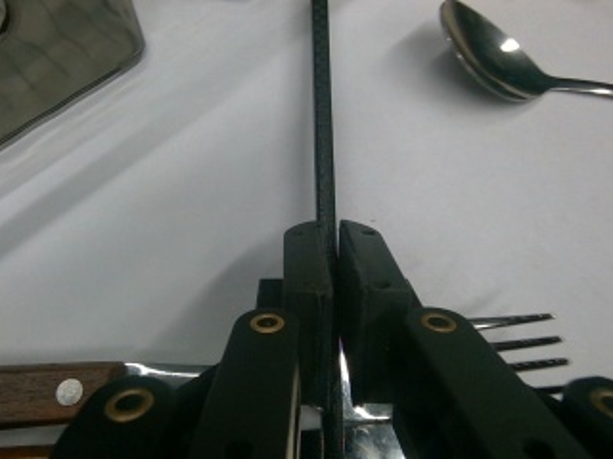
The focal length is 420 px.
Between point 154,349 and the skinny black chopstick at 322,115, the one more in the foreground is point 154,349.
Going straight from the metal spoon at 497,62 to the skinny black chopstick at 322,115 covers 6 cm.
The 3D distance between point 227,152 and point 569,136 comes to 12 cm.
